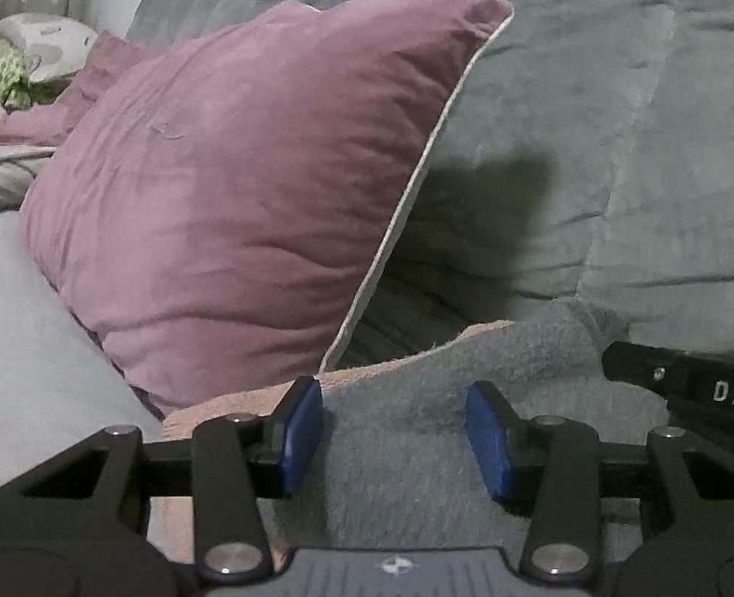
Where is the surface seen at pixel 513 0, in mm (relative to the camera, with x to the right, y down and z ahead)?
(148, -302, 492)

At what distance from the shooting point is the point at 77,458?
0.086 m

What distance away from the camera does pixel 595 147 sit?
420 millimetres

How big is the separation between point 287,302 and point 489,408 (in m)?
0.255

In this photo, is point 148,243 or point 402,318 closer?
point 148,243

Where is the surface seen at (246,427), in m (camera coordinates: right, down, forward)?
(-0.024, 0.026, 0.108)

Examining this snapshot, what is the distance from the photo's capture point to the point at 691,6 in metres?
0.367

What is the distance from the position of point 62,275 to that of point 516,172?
477 mm

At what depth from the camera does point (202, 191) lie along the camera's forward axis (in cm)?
38.9

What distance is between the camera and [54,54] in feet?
4.618

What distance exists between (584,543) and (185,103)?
1.537ft

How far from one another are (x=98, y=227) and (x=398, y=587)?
1.645 feet

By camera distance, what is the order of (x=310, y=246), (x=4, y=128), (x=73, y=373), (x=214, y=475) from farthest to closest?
(x=4, y=128) → (x=73, y=373) → (x=310, y=246) → (x=214, y=475)

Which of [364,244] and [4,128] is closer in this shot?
[364,244]

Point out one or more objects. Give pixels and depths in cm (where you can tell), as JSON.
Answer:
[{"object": "mauve pillow", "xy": [257, 180], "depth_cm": 36.9}, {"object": "grey fleecy garment", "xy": [413, 463]}, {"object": "big quilted grey cushion", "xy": [689, 83], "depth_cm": 36.7}]

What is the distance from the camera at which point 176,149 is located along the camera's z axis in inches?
16.73

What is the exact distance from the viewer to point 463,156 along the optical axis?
515 millimetres

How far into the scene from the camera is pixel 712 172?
1.146ft
